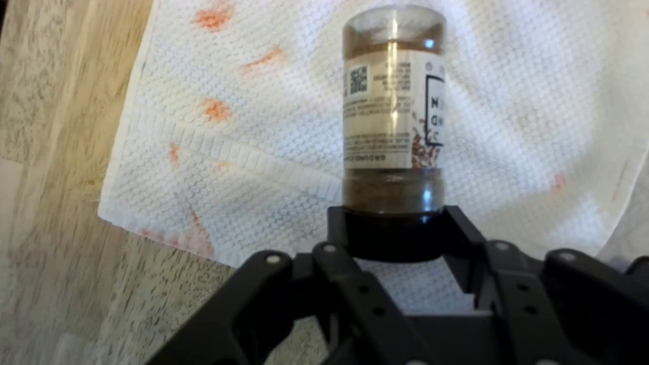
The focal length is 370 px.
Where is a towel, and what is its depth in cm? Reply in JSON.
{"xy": [221, 183], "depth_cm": 22.4}
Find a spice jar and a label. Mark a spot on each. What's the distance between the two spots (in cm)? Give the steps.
Spice jar: at (393, 36), depth: about 15.3 cm
Label: at (393, 114), depth: about 15.4 cm
Difference in the image plane: about 3.2 cm
Depth difference = 15.4 - 15.3 = 0.1 cm
Distance = sqrt(difference in the image plane^2 + depth difference^2) = sqrt(3.2^2 + 0.1^2) = 3.2 cm
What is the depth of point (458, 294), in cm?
22.6
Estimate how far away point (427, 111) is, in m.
0.157
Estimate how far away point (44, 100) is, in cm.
22.5
